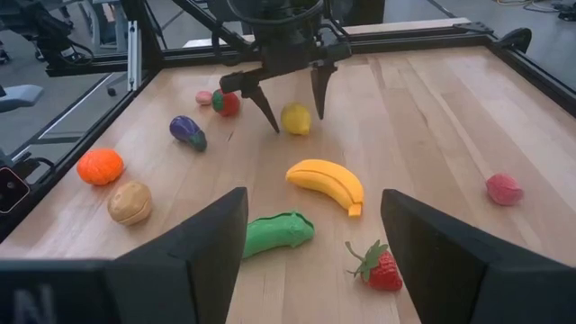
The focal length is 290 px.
Q1. how far forward along the gripper's pointing direction is the lemon located at <295, 117> relative to the finger tips
In millimetres, please. Answer in a sentence.
A1. The lemon located at <295, 117> is 308 mm ahead.

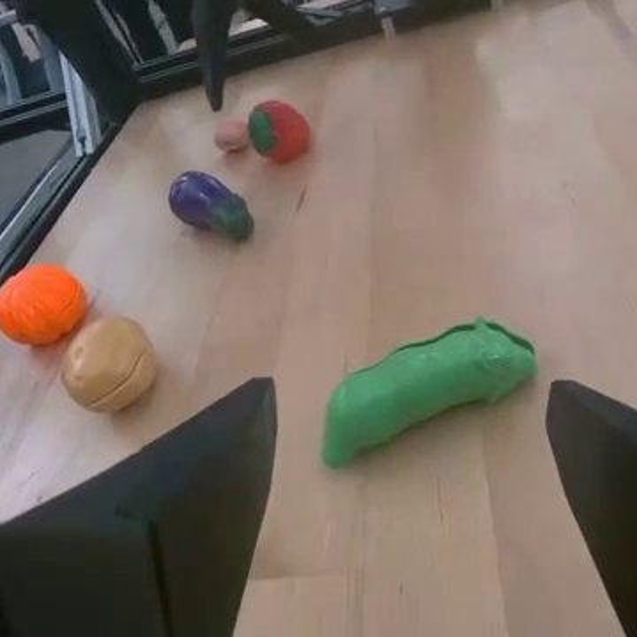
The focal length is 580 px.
Q2. how far forward along the gripper's pointing direction is the green pod located at <425, 390> relative to the finger tips
In millimetres, please. Answer in a sentence.
A2. The green pod located at <425, 390> is 104 mm ahead.

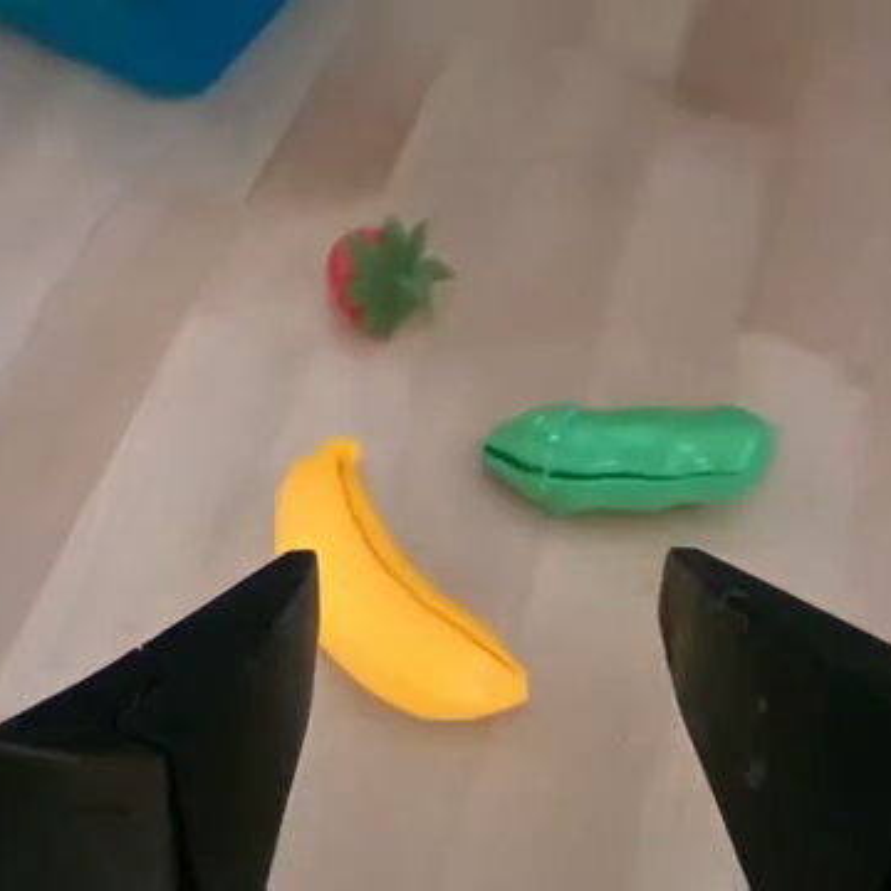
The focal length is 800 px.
Q3. how far forward along the gripper's pointing direction is the banana located at <392, 590> relative to the finger tips
In millimetres, please. Answer in a sentence.
A3. The banana located at <392, 590> is 88 mm ahead.

